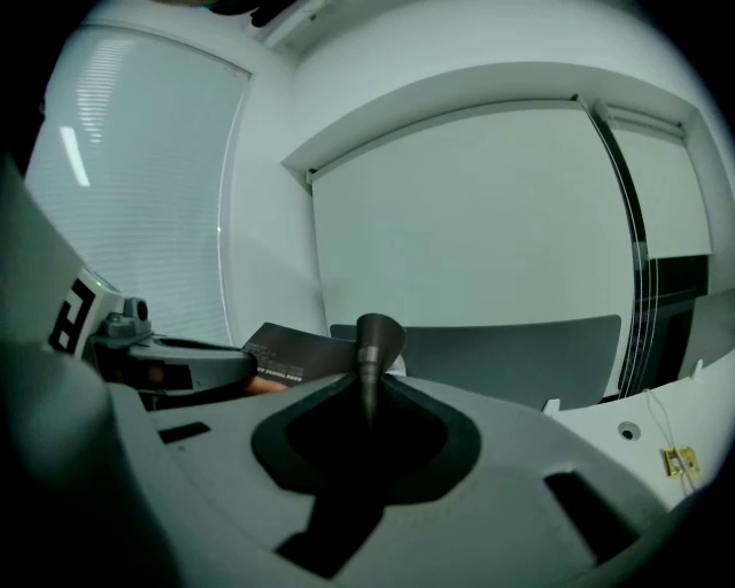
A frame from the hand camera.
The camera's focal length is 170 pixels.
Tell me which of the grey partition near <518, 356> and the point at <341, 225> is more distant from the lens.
point at <341, 225>

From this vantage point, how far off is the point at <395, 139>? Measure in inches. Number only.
22.1

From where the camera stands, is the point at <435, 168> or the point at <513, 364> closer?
point at <513, 364>

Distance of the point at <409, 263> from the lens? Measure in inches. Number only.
23.5

